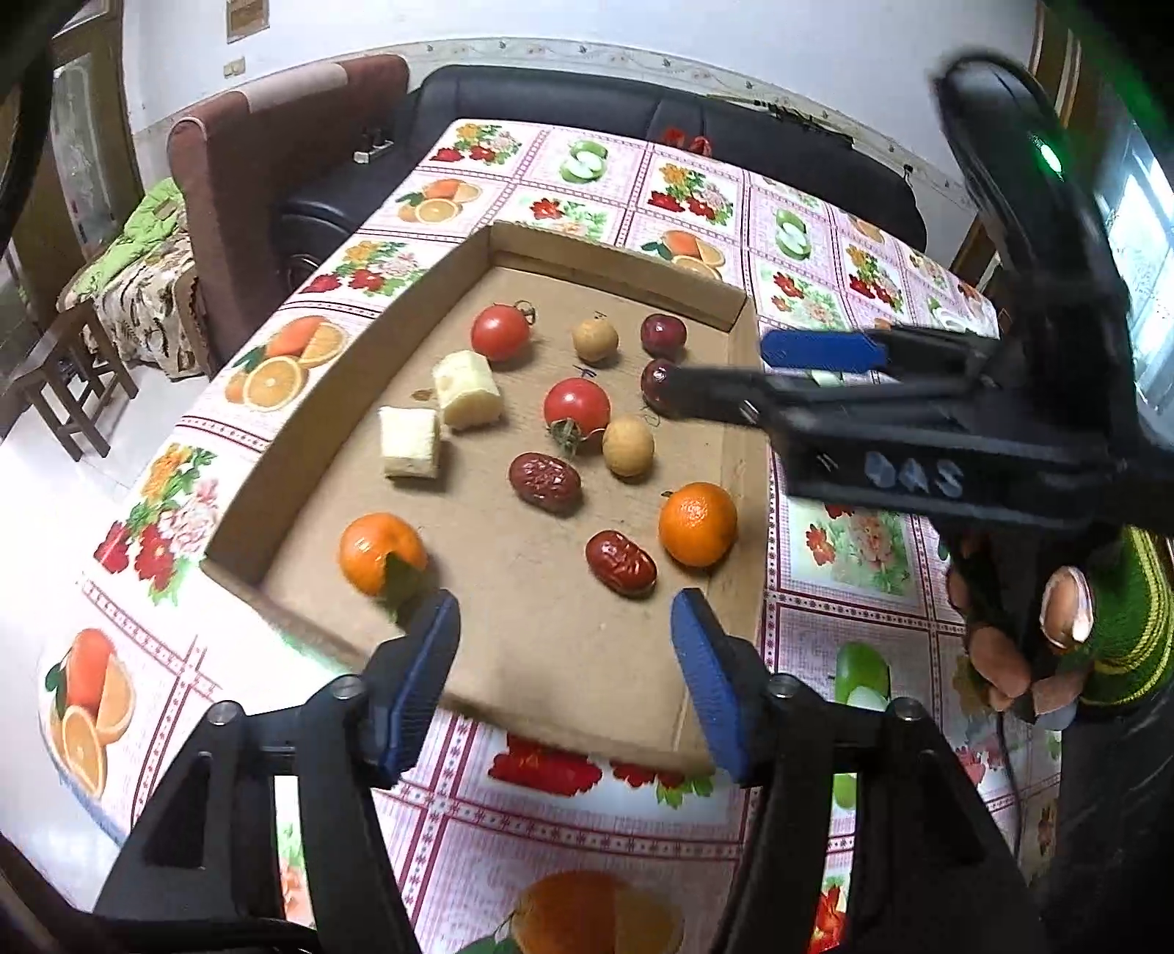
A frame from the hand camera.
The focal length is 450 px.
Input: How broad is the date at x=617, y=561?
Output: 2.0 cm
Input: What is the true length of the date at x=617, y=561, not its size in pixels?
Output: 3.2 cm
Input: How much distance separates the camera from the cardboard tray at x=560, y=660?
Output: 16.7 cm
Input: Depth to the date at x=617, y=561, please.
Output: 17.6 cm
